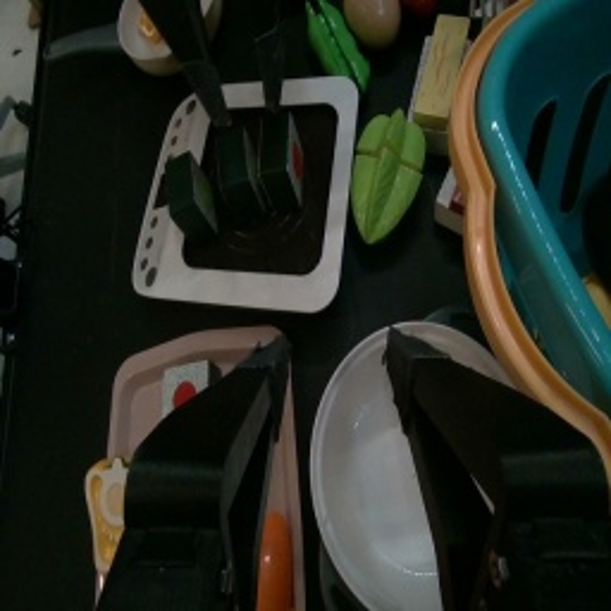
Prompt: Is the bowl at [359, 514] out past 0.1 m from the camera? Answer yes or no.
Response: Yes

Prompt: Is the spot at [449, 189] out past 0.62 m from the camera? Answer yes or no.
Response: No

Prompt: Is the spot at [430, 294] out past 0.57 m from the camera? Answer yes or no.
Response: No

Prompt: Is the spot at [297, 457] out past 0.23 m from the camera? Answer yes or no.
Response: Yes

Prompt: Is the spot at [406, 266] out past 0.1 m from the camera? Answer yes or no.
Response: Yes

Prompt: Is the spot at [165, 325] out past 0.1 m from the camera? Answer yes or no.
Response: Yes

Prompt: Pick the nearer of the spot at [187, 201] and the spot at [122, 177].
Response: spot at [187, 201]

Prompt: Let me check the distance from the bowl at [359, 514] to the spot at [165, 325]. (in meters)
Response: 0.211

